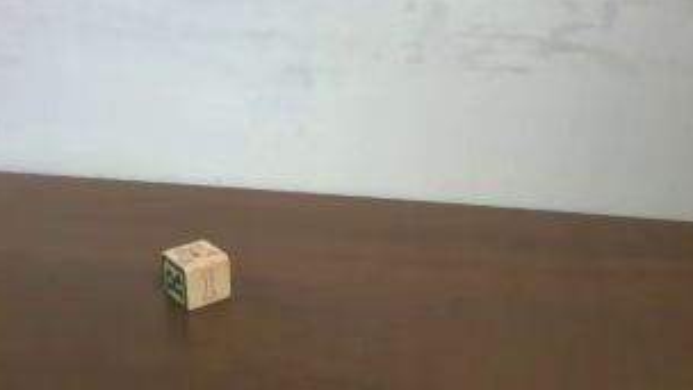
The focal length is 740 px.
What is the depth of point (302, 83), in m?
0.591
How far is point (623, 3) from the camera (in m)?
0.547
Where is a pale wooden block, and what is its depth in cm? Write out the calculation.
Location: (194, 261)
Endpoints: (166, 283), (229, 265)
Span in the image = sqrt((229 - 166)^2 + (283 - 265)^2) = 66 px
True span: about 4.1 cm
Distance from the camera = focal length * true span / span in the image = 740 * 4.1 / 66 = 46.0 cm
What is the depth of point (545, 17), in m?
0.555
